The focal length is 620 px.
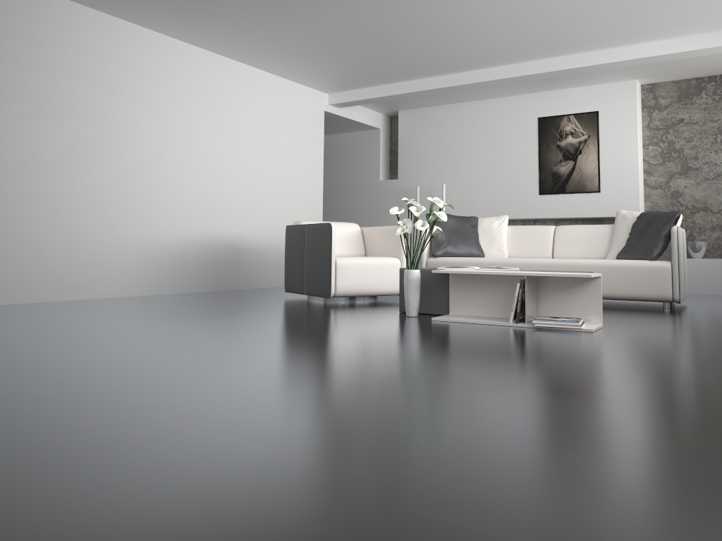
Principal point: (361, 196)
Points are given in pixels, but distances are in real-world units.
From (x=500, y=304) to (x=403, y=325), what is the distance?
722mm

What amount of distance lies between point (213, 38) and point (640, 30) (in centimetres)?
405

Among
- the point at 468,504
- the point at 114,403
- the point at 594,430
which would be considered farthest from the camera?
the point at 114,403

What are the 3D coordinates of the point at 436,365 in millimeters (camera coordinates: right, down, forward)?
(285, 645, 2356)

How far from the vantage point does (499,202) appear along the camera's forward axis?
322 inches

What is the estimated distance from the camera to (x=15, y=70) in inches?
189

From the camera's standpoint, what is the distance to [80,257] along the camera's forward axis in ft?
17.0

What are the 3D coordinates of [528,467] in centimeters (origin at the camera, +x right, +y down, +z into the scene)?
(34, 55, 125)

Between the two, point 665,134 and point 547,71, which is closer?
point 547,71

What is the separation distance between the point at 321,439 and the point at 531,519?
1.83 feet

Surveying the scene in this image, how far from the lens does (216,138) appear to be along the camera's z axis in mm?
6533

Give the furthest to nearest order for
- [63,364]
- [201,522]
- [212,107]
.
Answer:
[212,107]
[63,364]
[201,522]

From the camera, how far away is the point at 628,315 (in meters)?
4.39

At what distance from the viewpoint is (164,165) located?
5.96m

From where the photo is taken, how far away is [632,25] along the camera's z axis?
5642mm

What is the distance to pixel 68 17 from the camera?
17.0 ft

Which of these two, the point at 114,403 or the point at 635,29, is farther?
the point at 635,29

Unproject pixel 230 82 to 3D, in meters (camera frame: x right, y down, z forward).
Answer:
(-1.42, -1.23, 6.73)

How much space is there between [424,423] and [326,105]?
687 cm

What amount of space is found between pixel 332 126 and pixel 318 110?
1147 mm

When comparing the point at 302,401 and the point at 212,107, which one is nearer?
the point at 302,401

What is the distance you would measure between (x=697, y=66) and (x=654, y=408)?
6204mm

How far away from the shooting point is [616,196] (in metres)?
7.39
